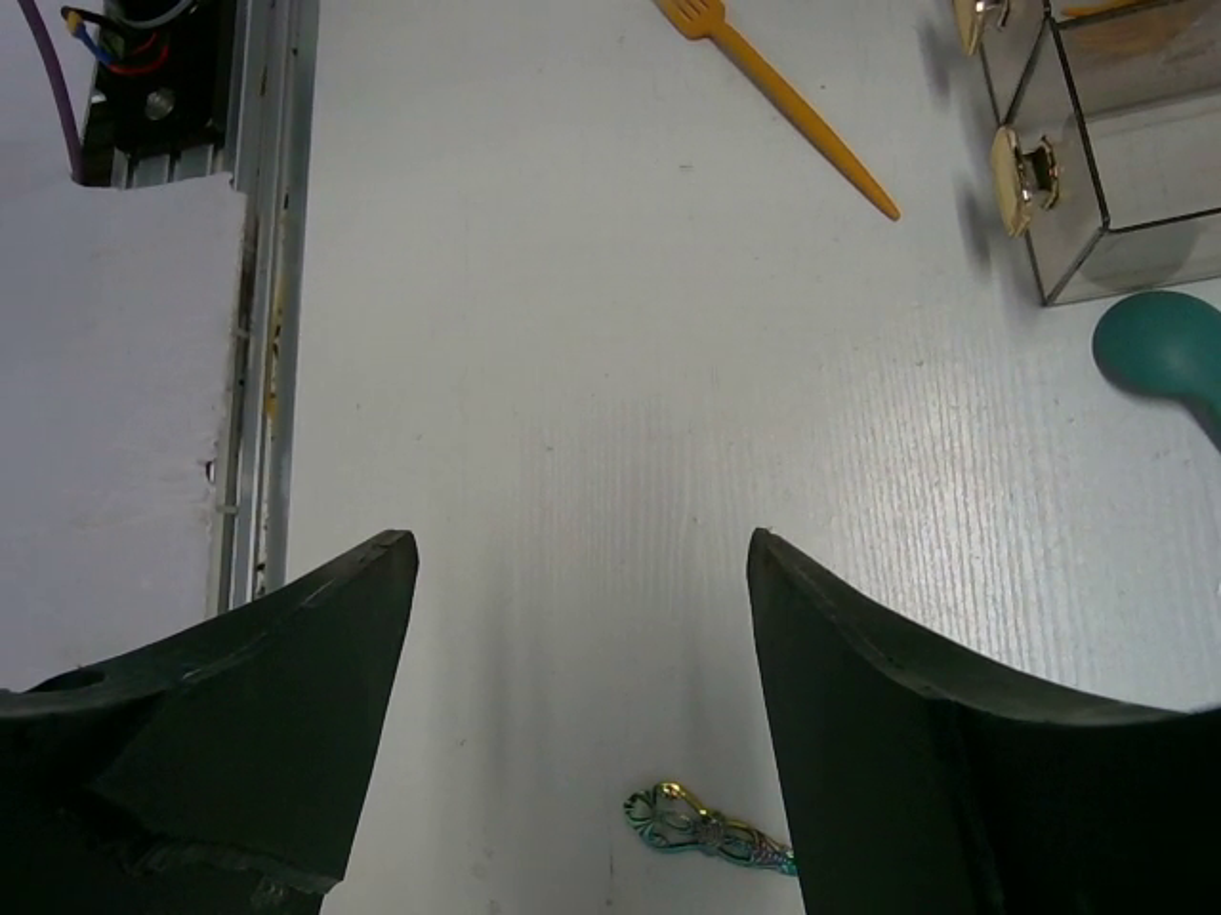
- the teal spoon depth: 268 mm
